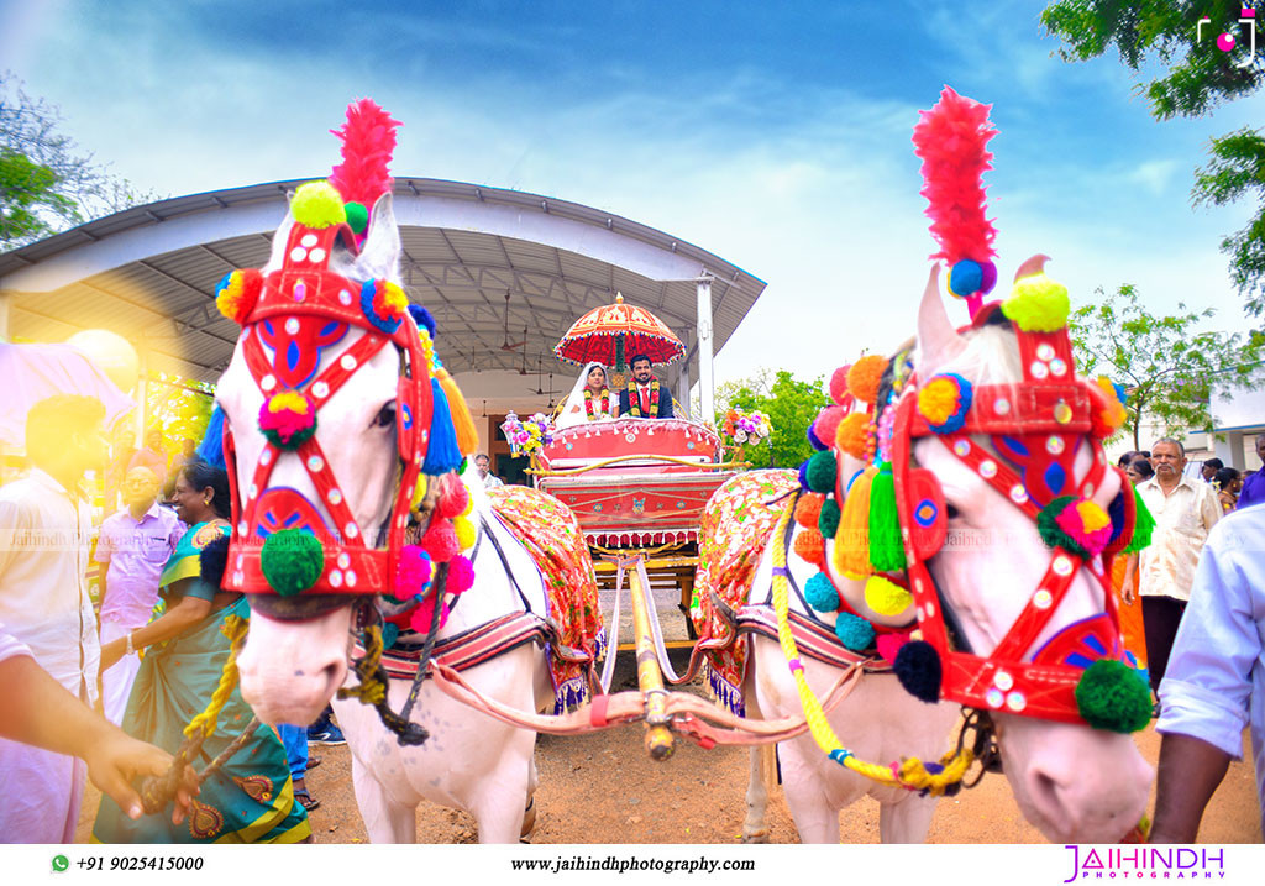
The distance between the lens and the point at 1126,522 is 111 cm.
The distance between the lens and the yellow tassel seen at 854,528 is 130 cm.
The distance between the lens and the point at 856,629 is 142 cm.
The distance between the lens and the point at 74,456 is 153 cm.
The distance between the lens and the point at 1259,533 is 127 cm.
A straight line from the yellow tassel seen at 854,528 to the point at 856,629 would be 24 cm long.
